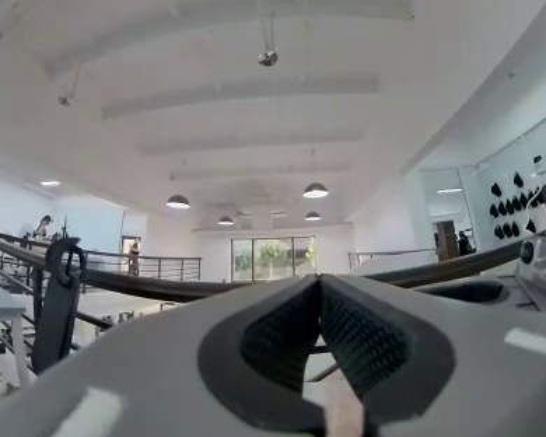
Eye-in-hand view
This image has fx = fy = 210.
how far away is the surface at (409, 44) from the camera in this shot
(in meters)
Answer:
around 1.772m
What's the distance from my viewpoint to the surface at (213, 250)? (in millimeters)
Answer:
around 7867mm
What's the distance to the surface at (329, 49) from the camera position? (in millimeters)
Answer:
around 2366mm
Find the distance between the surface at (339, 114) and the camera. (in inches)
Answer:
around 151.1in
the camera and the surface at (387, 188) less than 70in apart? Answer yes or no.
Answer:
no
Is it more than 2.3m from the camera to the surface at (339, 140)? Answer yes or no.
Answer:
yes
